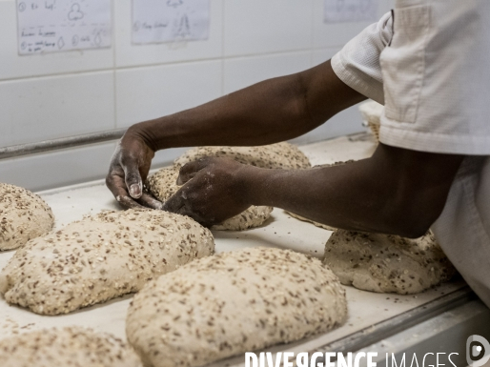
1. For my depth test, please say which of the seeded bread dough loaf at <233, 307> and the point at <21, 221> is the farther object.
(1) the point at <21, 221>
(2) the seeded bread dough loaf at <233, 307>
(1) the point at <21, 221>
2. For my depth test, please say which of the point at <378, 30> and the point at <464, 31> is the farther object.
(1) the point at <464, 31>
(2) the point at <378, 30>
(2) the point at <378, 30>
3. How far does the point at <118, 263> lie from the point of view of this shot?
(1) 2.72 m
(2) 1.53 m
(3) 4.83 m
(2) 1.53 m
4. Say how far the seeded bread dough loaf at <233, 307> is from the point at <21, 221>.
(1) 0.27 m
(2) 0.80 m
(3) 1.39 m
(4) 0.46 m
(4) 0.46 m
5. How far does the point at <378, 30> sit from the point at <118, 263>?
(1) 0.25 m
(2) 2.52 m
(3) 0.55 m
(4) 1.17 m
(3) 0.55 m
